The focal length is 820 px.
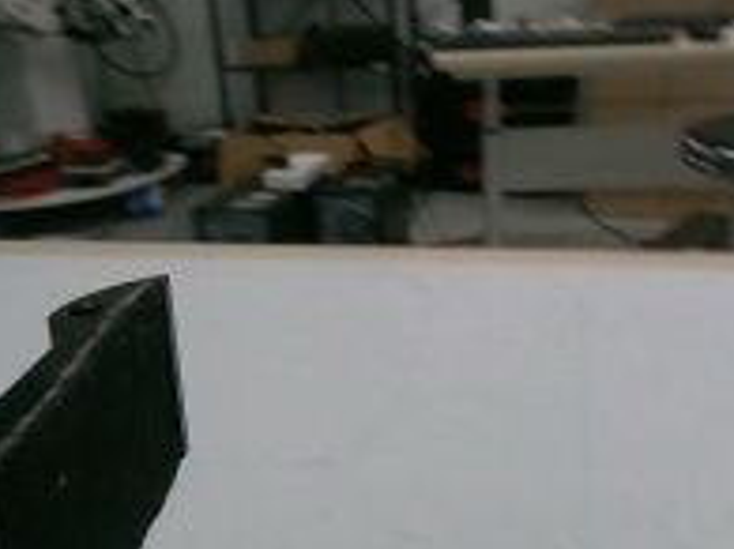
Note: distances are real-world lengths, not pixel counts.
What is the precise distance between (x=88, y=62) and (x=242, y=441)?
134.79 inches

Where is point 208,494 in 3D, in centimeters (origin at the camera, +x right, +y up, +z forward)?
(-5.1, -7.1, 26.7)

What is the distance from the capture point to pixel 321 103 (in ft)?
11.144

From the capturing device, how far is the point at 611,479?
25.5 centimetres

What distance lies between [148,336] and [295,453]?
0.652 feet

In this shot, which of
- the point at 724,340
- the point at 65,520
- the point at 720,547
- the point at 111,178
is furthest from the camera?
the point at 111,178

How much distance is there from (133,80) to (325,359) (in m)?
3.401

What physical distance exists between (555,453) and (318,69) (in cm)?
296.0

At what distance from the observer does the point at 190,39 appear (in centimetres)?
341.5

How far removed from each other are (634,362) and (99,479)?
28.0 cm

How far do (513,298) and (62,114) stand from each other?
117.23 inches

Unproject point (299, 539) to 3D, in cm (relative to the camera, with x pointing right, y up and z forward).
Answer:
(-2.0, -7.8, 24.1)

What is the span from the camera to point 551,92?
2.657 metres

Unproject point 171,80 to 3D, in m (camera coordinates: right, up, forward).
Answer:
(-0.812, 0.810, 3.489)

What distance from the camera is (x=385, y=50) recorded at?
9.802 ft

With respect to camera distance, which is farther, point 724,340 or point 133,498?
point 724,340

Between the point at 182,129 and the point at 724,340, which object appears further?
the point at 182,129

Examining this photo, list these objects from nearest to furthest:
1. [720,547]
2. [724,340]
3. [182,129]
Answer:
[720,547] < [724,340] < [182,129]

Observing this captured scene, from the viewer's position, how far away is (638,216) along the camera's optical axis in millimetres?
2604

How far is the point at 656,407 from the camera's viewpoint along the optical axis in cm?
29.3

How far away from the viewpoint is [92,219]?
2931 millimetres

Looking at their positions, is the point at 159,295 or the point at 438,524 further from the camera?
the point at 438,524

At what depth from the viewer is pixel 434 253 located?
1.546 ft
